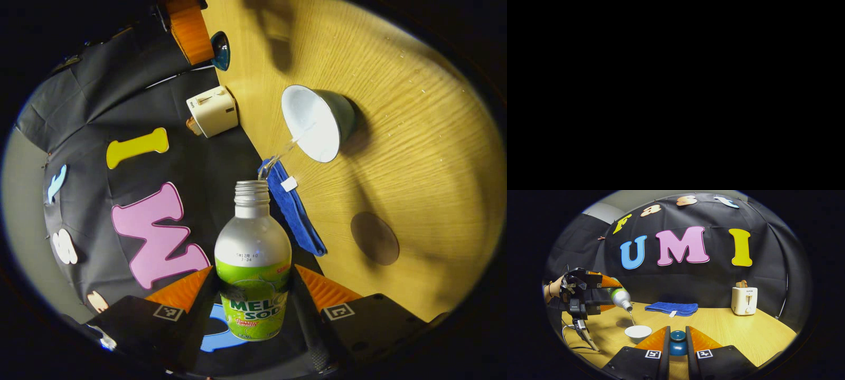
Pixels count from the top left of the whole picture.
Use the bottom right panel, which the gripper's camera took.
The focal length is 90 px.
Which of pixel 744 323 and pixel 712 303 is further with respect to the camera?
pixel 712 303

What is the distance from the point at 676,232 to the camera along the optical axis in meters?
0.578

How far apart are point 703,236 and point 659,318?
651 mm

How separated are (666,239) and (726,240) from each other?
1.412 ft

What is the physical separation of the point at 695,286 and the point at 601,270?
3.753 ft

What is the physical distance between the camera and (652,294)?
764 millimetres

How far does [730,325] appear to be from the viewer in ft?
0.942

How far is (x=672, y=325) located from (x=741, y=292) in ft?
1.194

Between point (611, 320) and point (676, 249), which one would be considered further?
point (676, 249)

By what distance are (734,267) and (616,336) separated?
0.727 meters

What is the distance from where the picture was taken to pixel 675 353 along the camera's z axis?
0.084m

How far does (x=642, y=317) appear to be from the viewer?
1.503 ft

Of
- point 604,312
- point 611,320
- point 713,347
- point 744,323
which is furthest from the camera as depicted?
point 604,312

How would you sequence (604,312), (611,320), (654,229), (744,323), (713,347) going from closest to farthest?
(713,347), (744,323), (611,320), (604,312), (654,229)

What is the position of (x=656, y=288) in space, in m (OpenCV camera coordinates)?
(-0.157, 0.026, 0.732)

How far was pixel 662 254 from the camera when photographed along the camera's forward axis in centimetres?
65.4

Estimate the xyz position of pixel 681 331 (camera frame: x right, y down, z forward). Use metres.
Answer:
(0.009, 0.080, 0.121)

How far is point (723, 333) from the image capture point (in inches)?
9.62

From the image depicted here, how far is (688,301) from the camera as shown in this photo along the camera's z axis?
2.163 feet

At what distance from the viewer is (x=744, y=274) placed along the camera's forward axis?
462 mm

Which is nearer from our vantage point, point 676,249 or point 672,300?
point 676,249

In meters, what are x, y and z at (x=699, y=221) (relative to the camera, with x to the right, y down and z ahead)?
(0.169, -0.538, 0.498)

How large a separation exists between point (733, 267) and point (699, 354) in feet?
1.919
